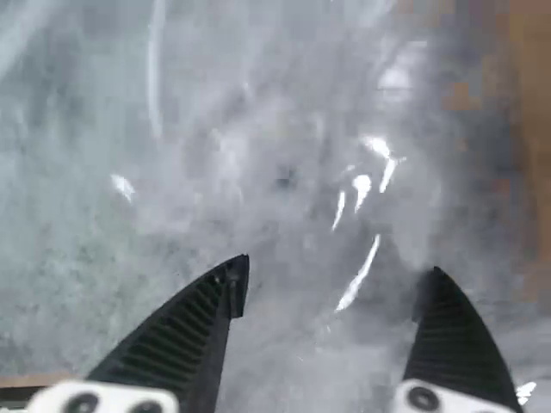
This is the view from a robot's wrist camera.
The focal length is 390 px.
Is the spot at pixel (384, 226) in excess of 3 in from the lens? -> yes
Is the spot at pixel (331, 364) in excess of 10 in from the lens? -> no
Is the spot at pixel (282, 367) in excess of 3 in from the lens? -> yes
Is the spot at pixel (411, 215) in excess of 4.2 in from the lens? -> yes
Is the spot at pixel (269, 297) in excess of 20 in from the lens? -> no
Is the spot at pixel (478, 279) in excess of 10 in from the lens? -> no
